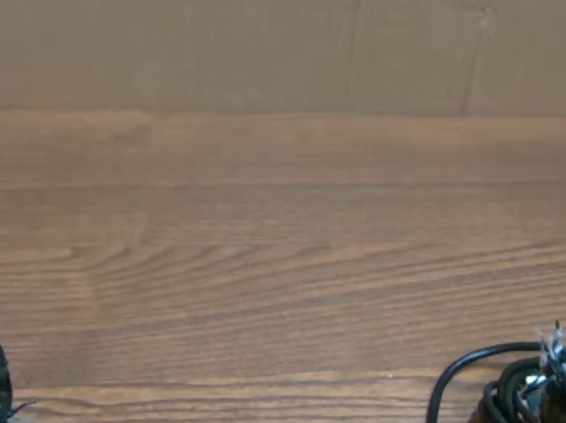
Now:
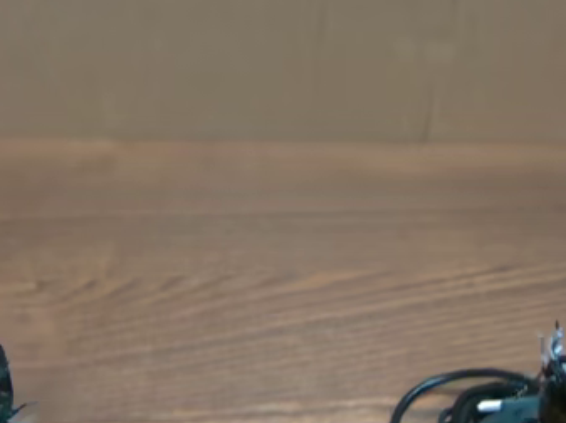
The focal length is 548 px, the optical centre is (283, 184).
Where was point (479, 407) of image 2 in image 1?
[527, 380]
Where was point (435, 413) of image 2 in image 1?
[480, 386]
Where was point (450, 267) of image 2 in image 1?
[492, 241]
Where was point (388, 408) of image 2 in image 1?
[430, 380]
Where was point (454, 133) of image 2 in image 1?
[494, 107]
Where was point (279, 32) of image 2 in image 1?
[315, 1]
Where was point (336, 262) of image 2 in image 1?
[373, 234]
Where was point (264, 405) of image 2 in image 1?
[301, 373]
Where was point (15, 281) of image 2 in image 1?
[51, 247]
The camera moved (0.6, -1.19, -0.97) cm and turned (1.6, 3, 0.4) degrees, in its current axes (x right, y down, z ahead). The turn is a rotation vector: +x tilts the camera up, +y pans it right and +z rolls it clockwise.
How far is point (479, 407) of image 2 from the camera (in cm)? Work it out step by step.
In image 1: (527, 380)
Lens distortion: small
Corrected for the turn = (527, 380) rotated by (-1.6, -3, -0.4) degrees = (497, 391)
Disparity in x = 497 - 479 = 18 px
Pixels from centre = 497 - 283 = 214 px
Depth = (focal length · move right - pixels from centre · move ahead) / disparity = (548 · 0.6 - 214 · (-0.97)) / 18 = (328.8 - (-207.58)) / 18 = 536.38 / 18 = 29.8 cm
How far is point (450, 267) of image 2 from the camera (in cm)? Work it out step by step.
In image 1: (492, 241)
Lens distortion: small
Corrected for the turn = (492, 241) rotated by (-1.6, -3, -0.4) degrees = (461, 254)
Disparity in y = 254 - 267 = -13 px
Pixels from centre = 254 - 184 = 70 px
Depth = (focal length · move down - pixels from centre · move ahead) / disparity = (548 · (-1.19) - 70 · (-0.97)) / (-13) = (-652.12 - (-67.9)) / (-13) = -584.22 / (-13) = 44.9 cm
